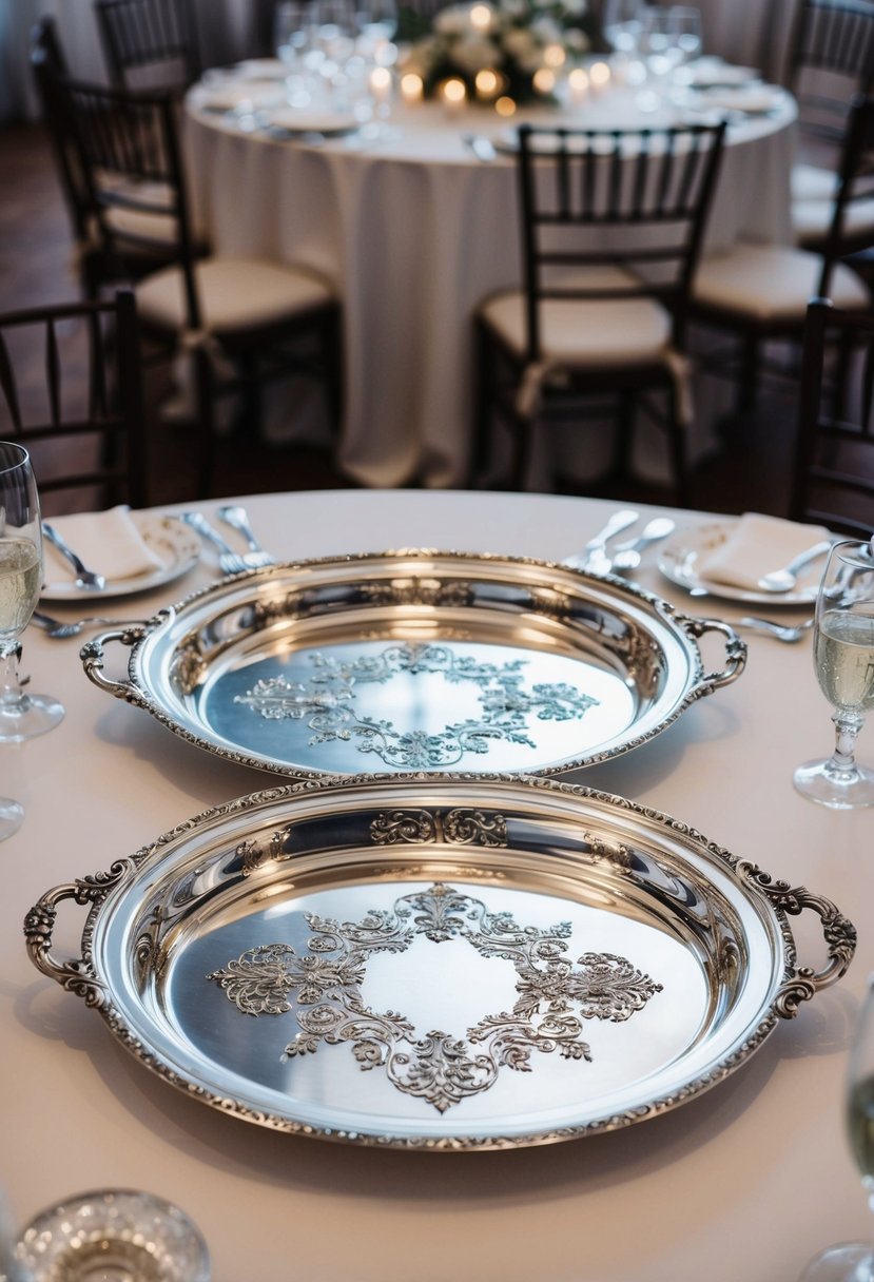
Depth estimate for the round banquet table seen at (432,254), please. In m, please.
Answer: 4.19 m
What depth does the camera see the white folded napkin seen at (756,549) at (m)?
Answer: 2.37 m
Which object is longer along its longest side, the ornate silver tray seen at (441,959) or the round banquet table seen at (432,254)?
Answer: The round banquet table
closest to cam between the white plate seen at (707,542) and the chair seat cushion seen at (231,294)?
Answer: The white plate
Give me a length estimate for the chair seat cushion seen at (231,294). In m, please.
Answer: 0.38 m
